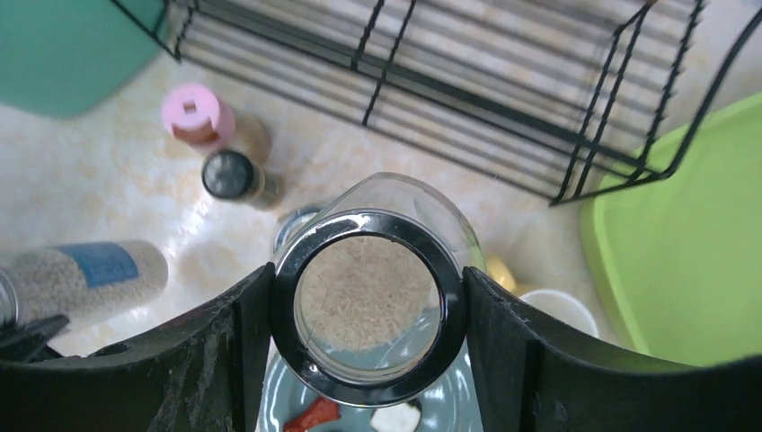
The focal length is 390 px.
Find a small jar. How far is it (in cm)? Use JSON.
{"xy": [236, 180], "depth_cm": 29.9}
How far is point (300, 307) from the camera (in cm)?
13.0
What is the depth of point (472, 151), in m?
0.403
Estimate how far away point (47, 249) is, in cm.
24.4
